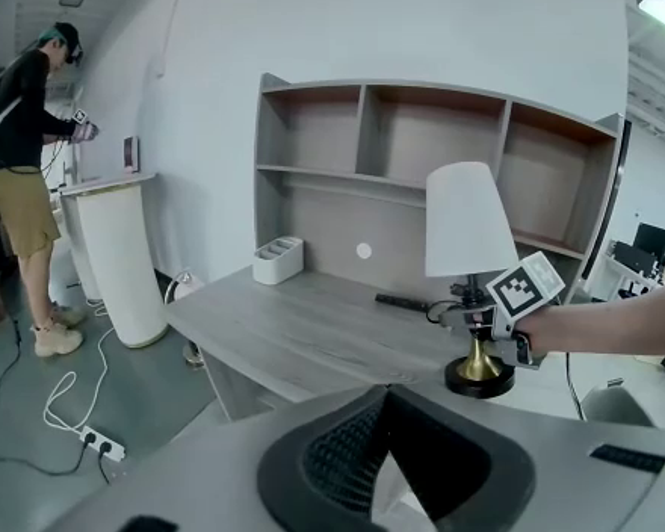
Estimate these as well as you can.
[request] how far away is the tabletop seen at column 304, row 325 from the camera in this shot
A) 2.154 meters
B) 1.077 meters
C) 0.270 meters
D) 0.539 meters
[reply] D) 0.539 meters
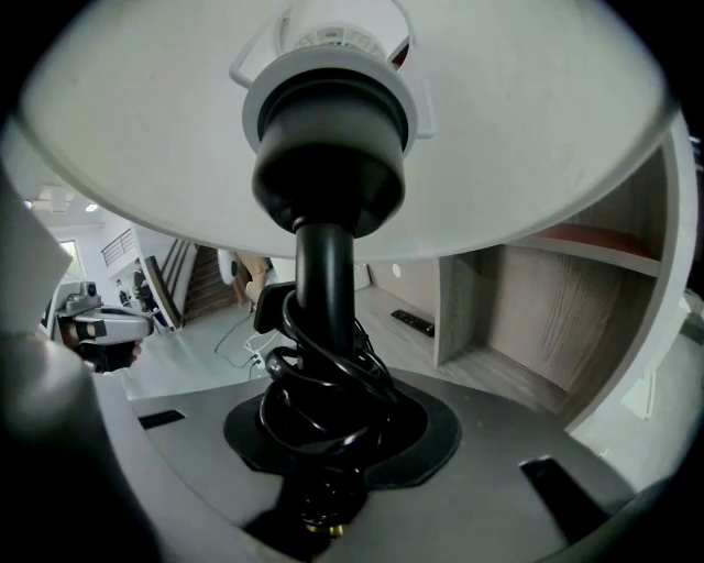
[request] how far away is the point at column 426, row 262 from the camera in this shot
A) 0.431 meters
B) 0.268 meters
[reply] A) 0.431 meters
